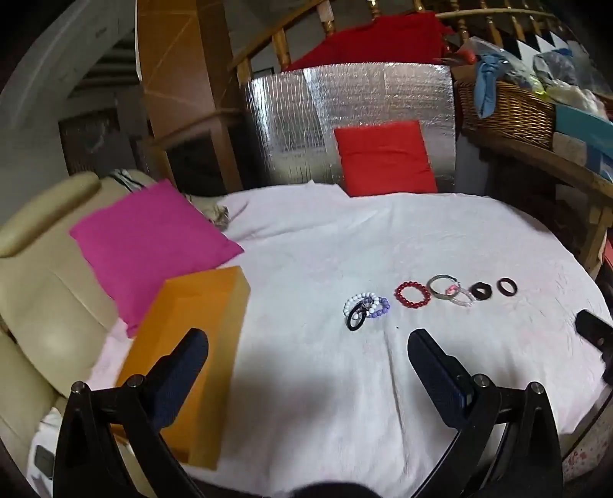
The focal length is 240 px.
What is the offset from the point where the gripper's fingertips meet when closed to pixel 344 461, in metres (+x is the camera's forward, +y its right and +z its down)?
(0.070, 0.045, 0.198)

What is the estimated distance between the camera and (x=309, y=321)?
39.3cm

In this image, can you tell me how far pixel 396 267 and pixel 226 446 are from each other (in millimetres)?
443

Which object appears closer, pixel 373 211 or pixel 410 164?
pixel 373 211

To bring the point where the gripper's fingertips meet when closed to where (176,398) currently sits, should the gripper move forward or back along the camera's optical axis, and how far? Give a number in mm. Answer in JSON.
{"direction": "back", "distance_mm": 60}

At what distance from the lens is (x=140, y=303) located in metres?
0.443

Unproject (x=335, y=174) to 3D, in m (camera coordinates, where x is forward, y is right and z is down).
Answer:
(1.132, 0.151, -0.450)

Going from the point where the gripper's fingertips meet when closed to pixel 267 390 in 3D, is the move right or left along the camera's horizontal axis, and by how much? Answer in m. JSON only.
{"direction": "left", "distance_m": 0.055}

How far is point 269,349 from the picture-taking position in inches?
14.06

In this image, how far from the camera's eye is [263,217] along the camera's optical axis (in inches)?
29.45

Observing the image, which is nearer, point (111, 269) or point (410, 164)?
point (111, 269)

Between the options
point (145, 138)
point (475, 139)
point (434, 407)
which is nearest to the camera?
point (434, 407)

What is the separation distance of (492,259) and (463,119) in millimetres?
773

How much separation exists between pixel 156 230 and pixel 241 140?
70.7 cm

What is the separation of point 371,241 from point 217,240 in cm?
41.6

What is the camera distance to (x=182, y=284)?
483 mm

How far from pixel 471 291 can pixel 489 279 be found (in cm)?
6.5

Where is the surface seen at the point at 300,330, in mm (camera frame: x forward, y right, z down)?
(382, -10, 111)

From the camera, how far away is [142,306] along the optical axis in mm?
447

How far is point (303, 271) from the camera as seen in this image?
51.5 centimetres

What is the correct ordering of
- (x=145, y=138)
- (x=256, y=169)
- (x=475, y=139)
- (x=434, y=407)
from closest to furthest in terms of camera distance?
(x=434, y=407)
(x=475, y=139)
(x=256, y=169)
(x=145, y=138)

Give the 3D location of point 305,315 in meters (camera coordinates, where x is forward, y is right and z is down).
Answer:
(0.406, -0.001, 0.092)

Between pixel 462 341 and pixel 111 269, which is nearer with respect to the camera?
pixel 462 341

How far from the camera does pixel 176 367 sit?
7.6 cm

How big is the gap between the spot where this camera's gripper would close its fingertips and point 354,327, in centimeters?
25.7

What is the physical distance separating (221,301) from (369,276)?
1.019 ft

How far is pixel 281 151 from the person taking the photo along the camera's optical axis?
1.091m
